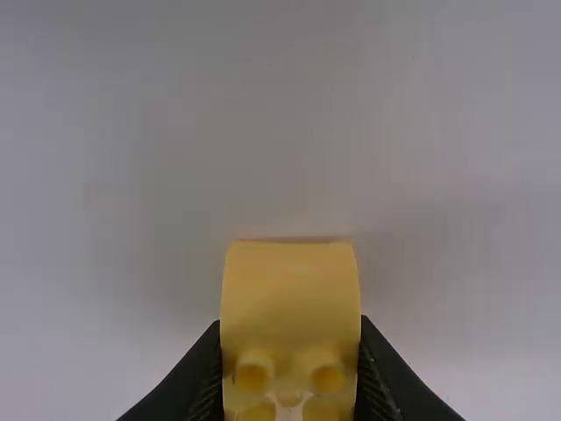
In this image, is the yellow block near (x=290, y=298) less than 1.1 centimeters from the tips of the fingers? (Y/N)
N
